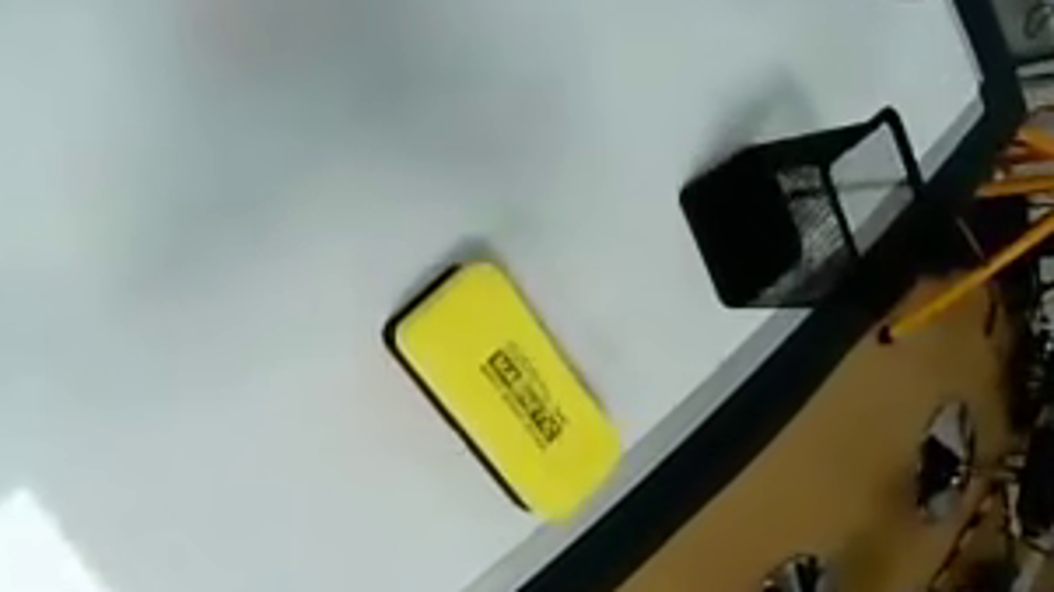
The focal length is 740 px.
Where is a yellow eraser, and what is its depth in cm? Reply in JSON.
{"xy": [470, 341], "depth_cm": 28.5}
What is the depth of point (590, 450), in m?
0.307
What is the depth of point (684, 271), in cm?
36.4
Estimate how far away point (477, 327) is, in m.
0.286
